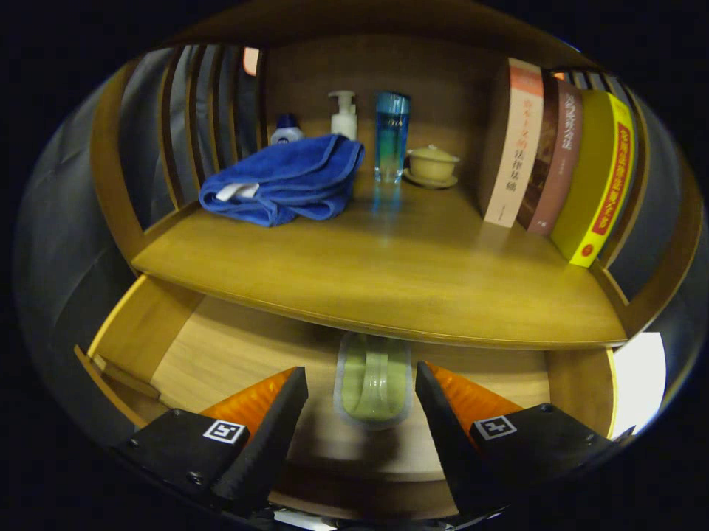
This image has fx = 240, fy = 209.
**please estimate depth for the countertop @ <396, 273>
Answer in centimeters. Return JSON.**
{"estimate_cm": 18.8}

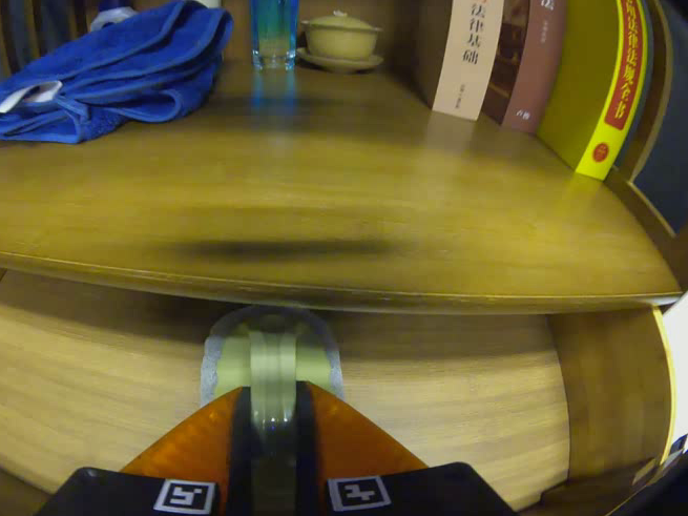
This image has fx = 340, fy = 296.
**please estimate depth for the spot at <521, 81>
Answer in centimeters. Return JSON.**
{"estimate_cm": 22.3}

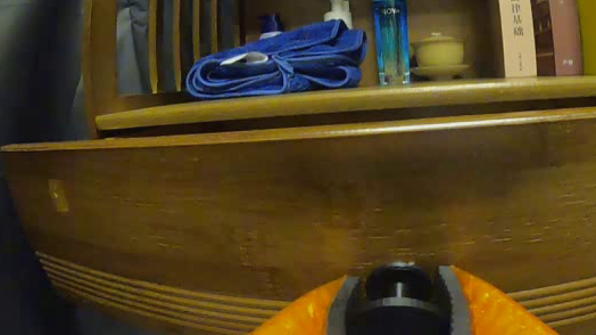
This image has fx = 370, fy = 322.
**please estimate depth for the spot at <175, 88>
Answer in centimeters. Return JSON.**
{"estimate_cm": 45.9}

